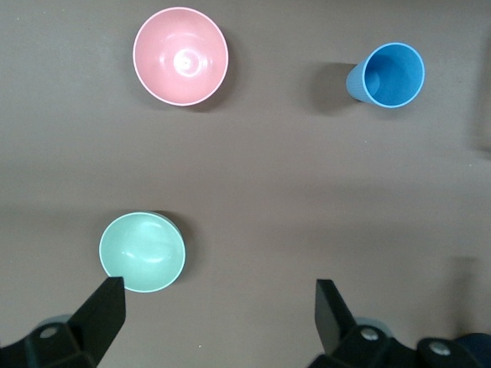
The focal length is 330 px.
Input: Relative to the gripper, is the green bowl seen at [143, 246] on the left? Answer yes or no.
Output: yes
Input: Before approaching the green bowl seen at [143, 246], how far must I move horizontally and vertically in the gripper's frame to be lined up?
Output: 16.0 cm to the left, 11.9 cm down.
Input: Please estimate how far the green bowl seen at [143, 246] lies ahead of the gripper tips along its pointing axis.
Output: About 38.3 cm.
